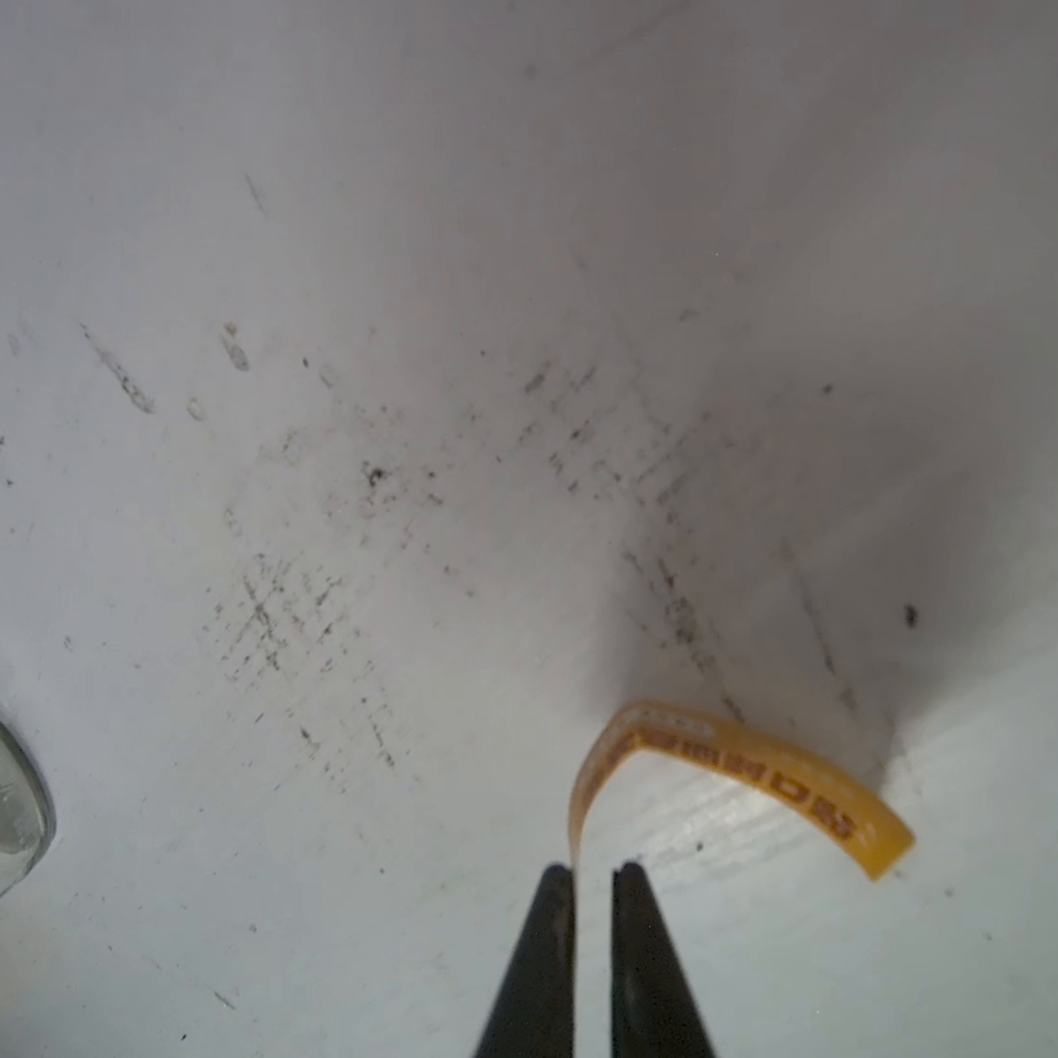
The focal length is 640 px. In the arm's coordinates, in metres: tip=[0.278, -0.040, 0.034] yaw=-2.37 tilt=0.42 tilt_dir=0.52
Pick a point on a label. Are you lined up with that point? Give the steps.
Label: pixel (757, 770)
Spot straight below the gripper: (649, 787)
Error right in the picture ≈ 0.018 m
Error up in the picture ≈ 0.013 m
Picture right, in the arm's axes = (cos(yaw), sin(yaw)) = (cos(-2.37), sin(-2.37)) = (-0.717, -0.697)
Picture up, in the arm's axes = (-sin(yaw), cos(yaw)) = (0.697, -0.717)
Move = error right * picture right + error up * picture up = 0.018 * (-0.717, -0.697) + 0.013 * (0.697, -0.717) = (-0.004, -0.022) m
Target = tip + move = (0.278, -0.040) + (-0.004, -0.022) = (0.274, -0.062) m
Distance to move = sqrt((-0.004)^2 + (-0.022)^2) = 0.022 m
Lined up (within 0.02 m)? 0.022 >= 0.02, so no
